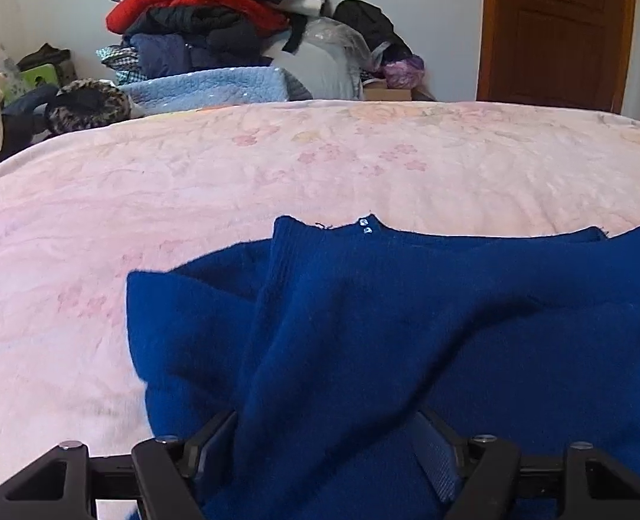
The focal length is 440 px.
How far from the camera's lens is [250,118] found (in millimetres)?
528

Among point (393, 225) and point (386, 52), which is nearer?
point (393, 225)

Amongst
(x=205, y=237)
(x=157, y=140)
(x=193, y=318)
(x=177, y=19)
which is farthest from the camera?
(x=177, y=19)

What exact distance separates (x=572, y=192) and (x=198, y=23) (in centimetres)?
139.0

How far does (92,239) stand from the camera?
12.38 inches

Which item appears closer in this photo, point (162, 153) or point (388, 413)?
point (388, 413)

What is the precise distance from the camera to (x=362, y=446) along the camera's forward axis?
14.6 centimetres

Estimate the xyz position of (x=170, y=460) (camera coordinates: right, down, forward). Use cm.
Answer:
(-3.3, 4.2, 8.4)

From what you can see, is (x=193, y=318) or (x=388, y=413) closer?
(x=388, y=413)

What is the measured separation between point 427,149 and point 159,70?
4.143ft

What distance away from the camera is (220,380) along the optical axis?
0.17 meters

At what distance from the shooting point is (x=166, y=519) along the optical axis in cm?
6.2

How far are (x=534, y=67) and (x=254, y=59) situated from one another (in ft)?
4.55

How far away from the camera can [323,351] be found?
175 millimetres

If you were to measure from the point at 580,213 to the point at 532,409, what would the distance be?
0.782 feet

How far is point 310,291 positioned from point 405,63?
1.83m

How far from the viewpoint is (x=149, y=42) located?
53.30 inches

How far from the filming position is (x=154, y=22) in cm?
135.8

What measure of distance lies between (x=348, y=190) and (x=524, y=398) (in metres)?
0.24

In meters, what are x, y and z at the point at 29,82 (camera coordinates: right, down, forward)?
(-1.480, -0.959, 1.779)

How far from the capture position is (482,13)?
71.41 inches

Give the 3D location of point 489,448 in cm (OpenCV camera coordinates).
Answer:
(3.8, 4.2, 8.7)

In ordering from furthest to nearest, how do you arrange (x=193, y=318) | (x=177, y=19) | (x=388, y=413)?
(x=177, y=19), (x=193, y=318), (x=388, y=413)
